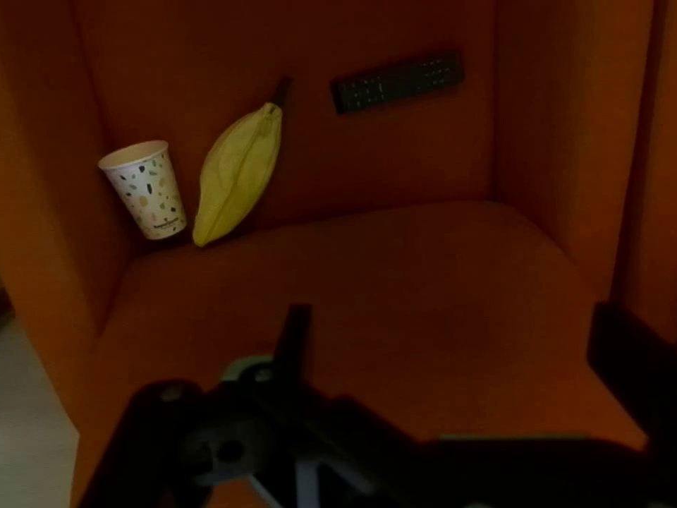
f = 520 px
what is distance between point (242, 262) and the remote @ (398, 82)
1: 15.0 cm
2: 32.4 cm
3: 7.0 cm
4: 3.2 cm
2
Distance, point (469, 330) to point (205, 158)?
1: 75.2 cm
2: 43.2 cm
2
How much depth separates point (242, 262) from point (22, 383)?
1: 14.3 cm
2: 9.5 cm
1
